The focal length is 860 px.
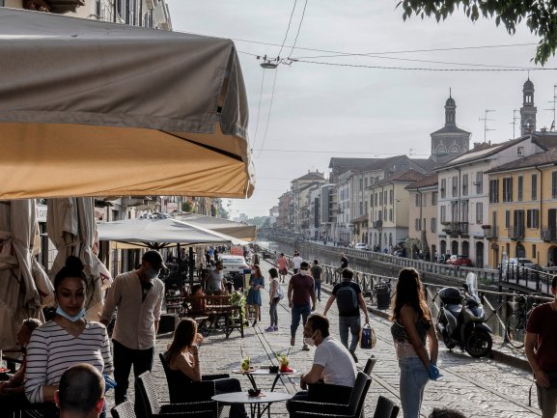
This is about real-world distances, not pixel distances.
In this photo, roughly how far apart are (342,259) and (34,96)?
26.5 metres

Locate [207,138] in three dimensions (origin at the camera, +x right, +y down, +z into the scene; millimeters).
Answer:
(-335, -331, 4020)

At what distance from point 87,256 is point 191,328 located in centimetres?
203

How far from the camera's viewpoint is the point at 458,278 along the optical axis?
56.8m

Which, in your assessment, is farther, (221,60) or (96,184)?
(96,184)

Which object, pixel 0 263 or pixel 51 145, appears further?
pixel 0 263

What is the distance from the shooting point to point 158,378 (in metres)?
12.0

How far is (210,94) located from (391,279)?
25.5 metres

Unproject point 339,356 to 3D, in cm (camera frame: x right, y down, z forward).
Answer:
(51, 124, 718)

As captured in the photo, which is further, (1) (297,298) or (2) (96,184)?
(1) (297,298)

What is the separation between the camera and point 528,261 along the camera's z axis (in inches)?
2182

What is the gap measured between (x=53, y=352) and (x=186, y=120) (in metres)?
2.33

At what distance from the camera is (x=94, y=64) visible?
279 cm

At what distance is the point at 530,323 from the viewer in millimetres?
7433

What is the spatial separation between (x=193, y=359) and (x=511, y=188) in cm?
6083

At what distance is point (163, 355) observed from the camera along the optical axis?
7434 mm

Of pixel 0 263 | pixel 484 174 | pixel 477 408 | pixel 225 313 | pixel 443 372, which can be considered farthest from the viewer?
pixel 484 174

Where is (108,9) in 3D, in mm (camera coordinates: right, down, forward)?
(-5597, -6583, 28170)

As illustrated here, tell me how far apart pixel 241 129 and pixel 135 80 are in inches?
16.9

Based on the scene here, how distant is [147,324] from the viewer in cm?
825

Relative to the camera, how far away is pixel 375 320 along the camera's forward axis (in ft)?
76.3

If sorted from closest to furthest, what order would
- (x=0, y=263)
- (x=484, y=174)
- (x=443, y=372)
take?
(x=0, y=263) < (x=443, y=372) < (x=484, y=174)

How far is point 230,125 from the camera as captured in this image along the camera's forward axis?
2.91 meters
